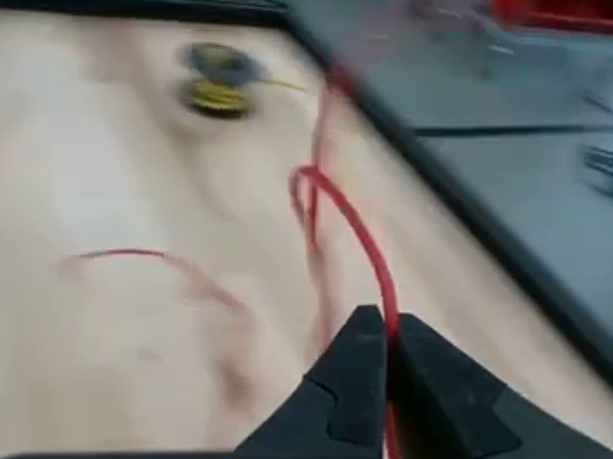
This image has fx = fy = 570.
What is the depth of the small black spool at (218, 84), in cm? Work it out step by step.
True size: about 6.2 cm
Edges: (212, 116), (226, 46)
Size in the image = sqrt((226 - 212)^2 + (116 - 46)^2) = 71 px
Distance = focal length * true size / size in the image = 570 * 6.2 / 71 = 49.8 cm
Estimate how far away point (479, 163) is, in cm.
222.6
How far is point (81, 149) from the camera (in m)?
0.382
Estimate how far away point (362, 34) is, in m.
2.882
